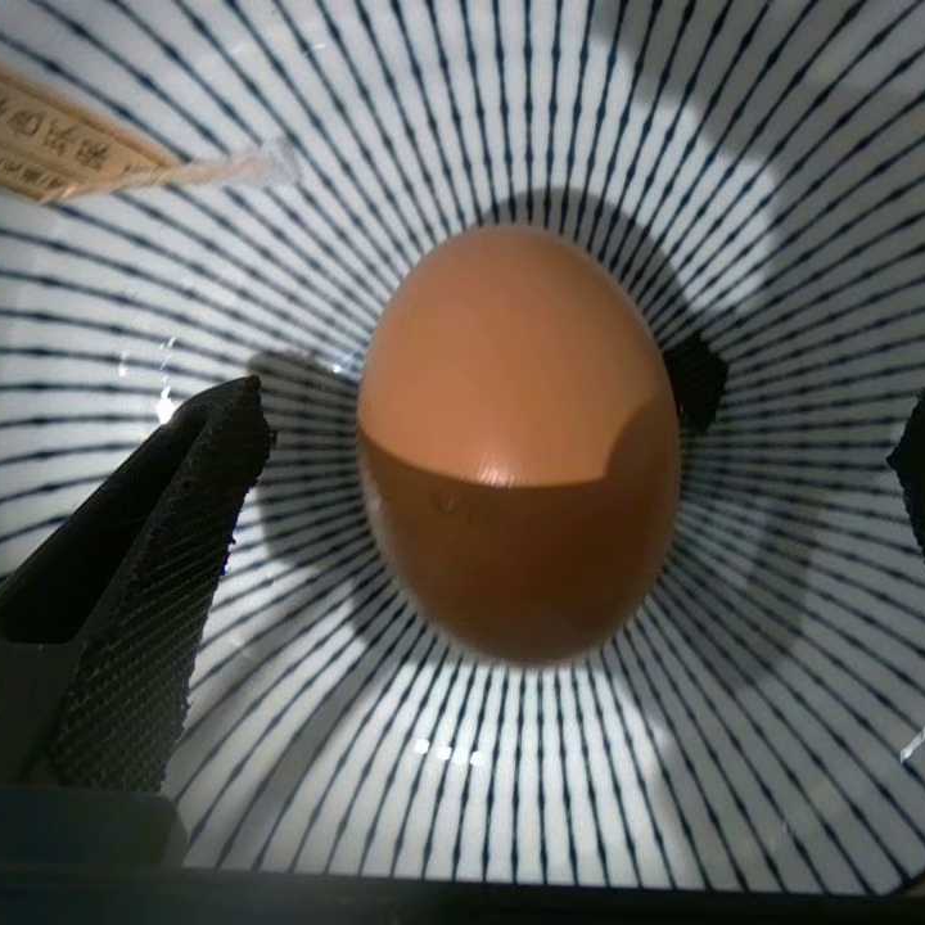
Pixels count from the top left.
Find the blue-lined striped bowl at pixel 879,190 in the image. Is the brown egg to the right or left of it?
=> left
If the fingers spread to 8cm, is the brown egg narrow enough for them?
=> Yep.
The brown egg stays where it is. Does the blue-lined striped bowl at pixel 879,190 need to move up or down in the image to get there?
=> down
